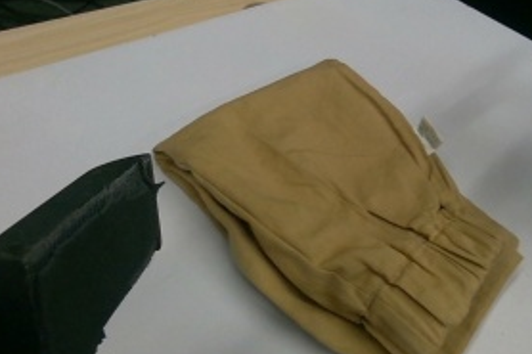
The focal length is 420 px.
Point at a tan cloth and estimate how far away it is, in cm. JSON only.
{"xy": [370, 251], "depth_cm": 22.3}
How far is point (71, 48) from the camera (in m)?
0.386
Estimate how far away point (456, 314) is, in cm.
20.5
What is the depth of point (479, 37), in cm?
51.6
